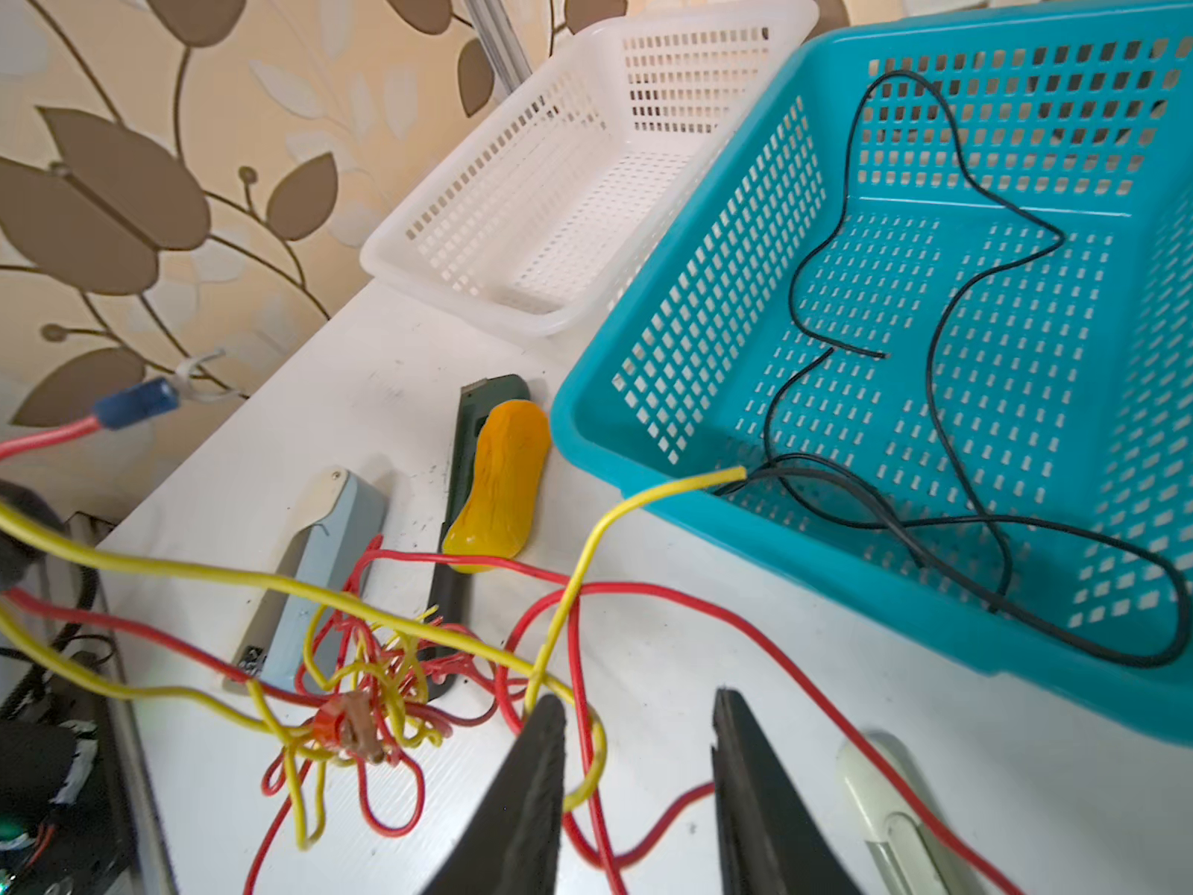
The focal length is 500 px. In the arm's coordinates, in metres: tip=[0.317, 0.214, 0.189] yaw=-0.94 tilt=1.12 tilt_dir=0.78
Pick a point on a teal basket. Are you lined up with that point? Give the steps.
Teal basket: pixel (1134, 365)
Spot straight below the gripper: (745, 782)
Offset right in the picture ≈ 0.220 m
Offset up in the picture ≈ 0.161 m
Picture right, in the arm's axes = (cos(yaw), sin(yaw)) = (cos(-0.94), sin(-0.94)) = (0.590, -0.808)
Picture up, in the arm's axes = (-sin(yaw), cos(yaw)) = (0.808, 0.590)
Move = offset right × picture right + offset up × picture up = 0.220 × (0.590, -0.808) + 0.161 × (0.808, 0.590) = (0.260, -0.083) m
New position = tip + move = (0.317, 0.214) + (0.260, -0.083) = (0.577, 0.131) m
Length of the move = √(0.260² + (-0.083)²) = 0.273 m
Lined up (within 0.02 m)? 0.273 ≥ 0.02, so no
